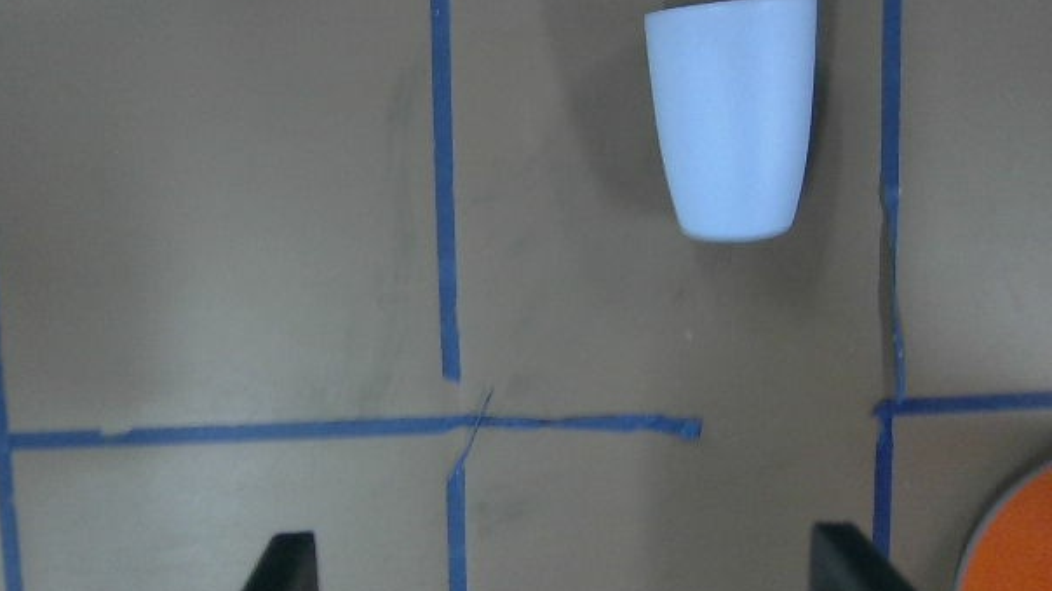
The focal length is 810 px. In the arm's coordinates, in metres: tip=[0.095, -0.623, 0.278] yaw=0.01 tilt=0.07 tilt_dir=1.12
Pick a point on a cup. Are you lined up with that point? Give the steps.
Cup: pixel (732, 63)
Where the gripper would land: (509, 341)
Gap right in the picture: about 0.100 m
Gap up in the picture: about 0.131 m
Picture right, in the arm's axes = (cos(yaw), sin(yaw)) = (cos(0.01), sin(0.01)) = (1.000, 0.010)
Picture up, in the arm's axes = (-sin(yaw), cos(yaw)) = (-0.010, 1.000)
Move = gap right * picture right + gap up * picture up = 0.100 * (1.000, 0.010) + 0.131 * (-0.010, 1.000) = (0.099, 0.132) m
New position = tip + move = (0.095, -0.623) + (0.099, 0.132) = (0.194, -0.491) m
Length of the move = sqrt(0.099^2 + 0.132^2) = 0.165 m
Lined up (within 0.02 m)? 0.165 >= 0.02, so no
